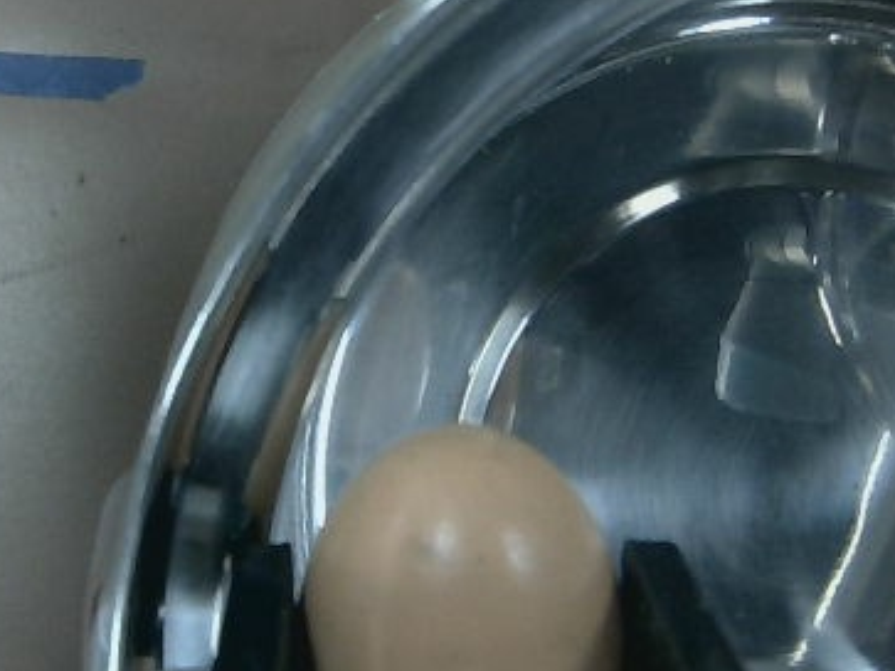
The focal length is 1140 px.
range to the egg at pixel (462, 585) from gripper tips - 3 centimeters
